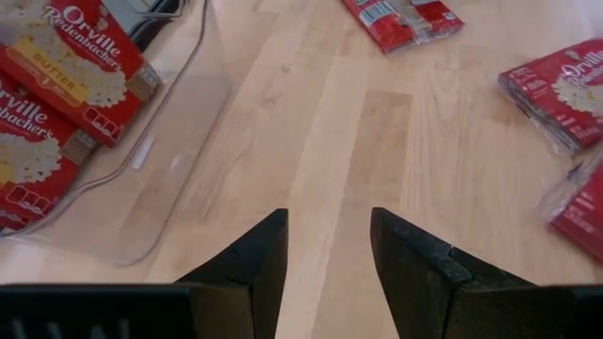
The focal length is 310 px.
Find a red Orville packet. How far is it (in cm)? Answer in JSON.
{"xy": [405, 23], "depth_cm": 35.8}
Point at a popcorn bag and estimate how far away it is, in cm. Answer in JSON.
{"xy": [553, 86], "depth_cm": 28.8}
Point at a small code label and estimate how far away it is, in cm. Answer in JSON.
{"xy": [369, 17], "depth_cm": 37.4}
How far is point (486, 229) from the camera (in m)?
0.238
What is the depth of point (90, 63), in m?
0.276
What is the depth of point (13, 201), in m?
0.251
